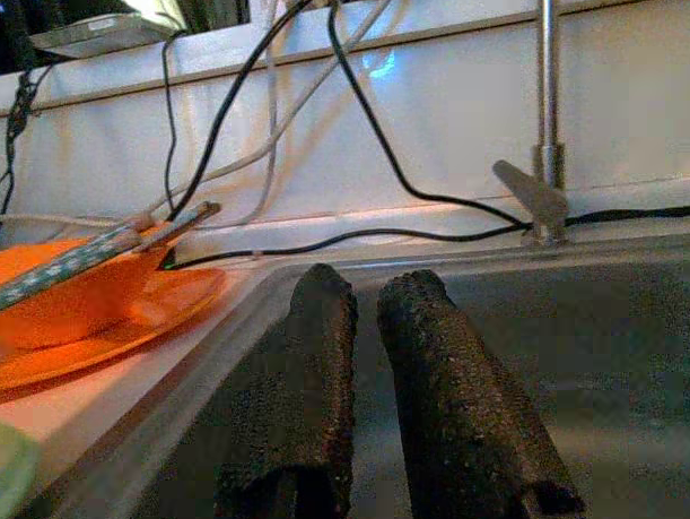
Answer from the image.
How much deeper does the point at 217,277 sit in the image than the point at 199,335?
approx. 6.2 cm
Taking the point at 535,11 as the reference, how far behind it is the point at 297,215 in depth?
approx. 10.8 cm
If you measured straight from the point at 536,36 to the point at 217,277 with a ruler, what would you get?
approx. 35.3 cm
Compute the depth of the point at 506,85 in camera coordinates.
approx. 42.1 cm
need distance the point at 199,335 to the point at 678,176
approx. 44.9 cm
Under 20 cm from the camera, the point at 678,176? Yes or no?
no
